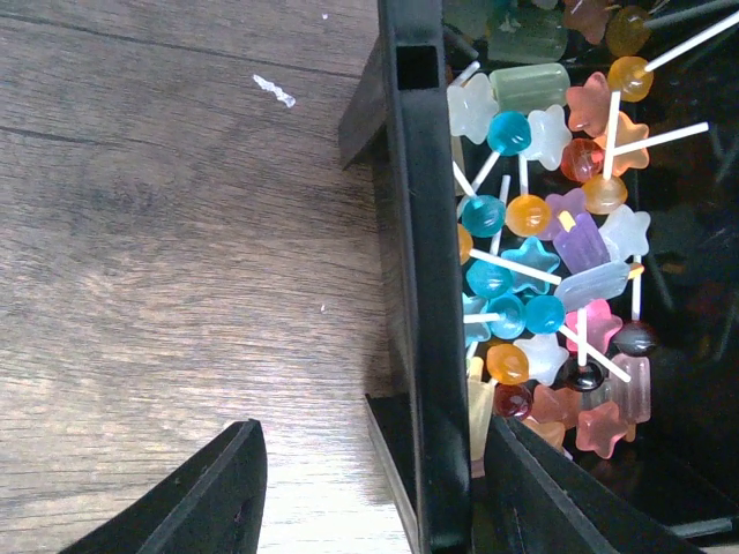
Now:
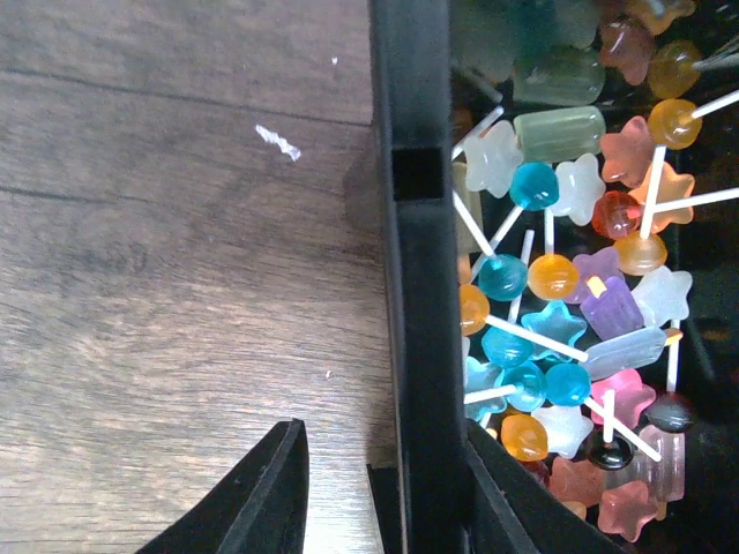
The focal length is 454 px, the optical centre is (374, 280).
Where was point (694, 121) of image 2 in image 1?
[647, 75]
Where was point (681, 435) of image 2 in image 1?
[646, 359]
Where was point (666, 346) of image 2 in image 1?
[630, 279]
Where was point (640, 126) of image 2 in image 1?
[600, 81]
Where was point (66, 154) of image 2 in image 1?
[75, 98]
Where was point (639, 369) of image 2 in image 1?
[607, 301]
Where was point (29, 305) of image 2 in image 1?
[39, 242]
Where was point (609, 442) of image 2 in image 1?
[583, 366]
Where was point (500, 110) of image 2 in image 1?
[477, 64]
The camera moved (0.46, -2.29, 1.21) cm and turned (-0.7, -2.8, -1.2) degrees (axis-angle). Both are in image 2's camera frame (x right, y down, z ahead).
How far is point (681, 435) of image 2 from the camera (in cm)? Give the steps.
In image 1: (646, 359)
Lens distortion: small
Corrected for the turn = (646, 359) rotated by (0.7, 2.8, 1.2) degrees = (675, 362)
Parallax in y = 362 - 435 = -73 px
Pixels from centre = 362 - 280 = 82 px
Depth = (focal length * move down - pixels from centre * move ahead) / parallax = (454 * (-2.29) - 82 * 1.21) / (-73) = (-1039.66 - 99.22) / (-73) = -1138.88 / (-73) = 15.6 cm
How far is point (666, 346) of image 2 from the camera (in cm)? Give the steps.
In image 1: (630, 279)
Lens distortion: small
Corrected for the turn = (630, 279) rotated by (0.7, 2.8, 1.2) degrees = (660, 279)
Parallax in y = 279 - 346 = -67 px
Pixels from centre = 279 - 280 = -1 px
Depth = (focal length * move down - pixels from centre * move ahead) / parallax = (454 * (-2.29) - (-1) * 1.21) / (-67) = (-1039.66 - (-1.21)) / (-67) = -1038.45 / (-67) = 15.5 cm
